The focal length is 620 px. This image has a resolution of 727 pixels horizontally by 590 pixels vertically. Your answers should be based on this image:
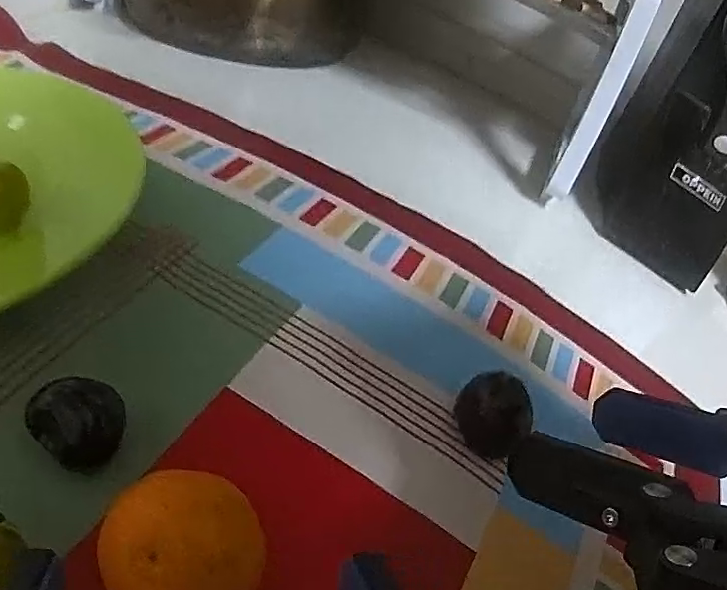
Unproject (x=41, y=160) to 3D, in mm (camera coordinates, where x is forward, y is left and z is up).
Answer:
(246, 140, 66)

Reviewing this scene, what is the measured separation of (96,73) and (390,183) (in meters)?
0.19

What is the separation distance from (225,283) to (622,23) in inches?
10.67

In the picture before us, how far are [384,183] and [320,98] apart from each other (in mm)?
107

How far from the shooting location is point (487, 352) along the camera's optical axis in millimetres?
257

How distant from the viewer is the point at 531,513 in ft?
0.67

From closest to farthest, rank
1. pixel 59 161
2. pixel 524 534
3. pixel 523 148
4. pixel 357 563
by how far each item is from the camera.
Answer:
pixel 357 563, pixel 524 534, pixel 59 161, pixel 523 148

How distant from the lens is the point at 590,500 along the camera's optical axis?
134mm

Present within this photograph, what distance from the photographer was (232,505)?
0.13 meters

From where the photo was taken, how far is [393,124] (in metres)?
0.41

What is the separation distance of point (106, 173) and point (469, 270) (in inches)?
6.82

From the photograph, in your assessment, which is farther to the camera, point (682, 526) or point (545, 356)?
point (545, 356)

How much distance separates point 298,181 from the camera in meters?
0.31

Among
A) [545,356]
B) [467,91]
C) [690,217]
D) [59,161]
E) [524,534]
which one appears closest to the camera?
[524,534]

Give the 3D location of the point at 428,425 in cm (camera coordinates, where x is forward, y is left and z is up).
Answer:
(21.5, -2.4, -4.5)

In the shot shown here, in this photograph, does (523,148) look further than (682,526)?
Yes

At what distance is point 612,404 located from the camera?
0.628ft

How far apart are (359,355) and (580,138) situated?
21.5cm

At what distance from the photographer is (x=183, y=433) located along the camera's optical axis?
0.18 m

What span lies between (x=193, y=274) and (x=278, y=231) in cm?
5.2

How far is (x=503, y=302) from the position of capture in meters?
0.29

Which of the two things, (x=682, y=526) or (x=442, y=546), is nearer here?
(x=682, y=526)

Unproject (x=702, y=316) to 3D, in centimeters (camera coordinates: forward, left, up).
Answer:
(38.1, -23.9, -0.3)
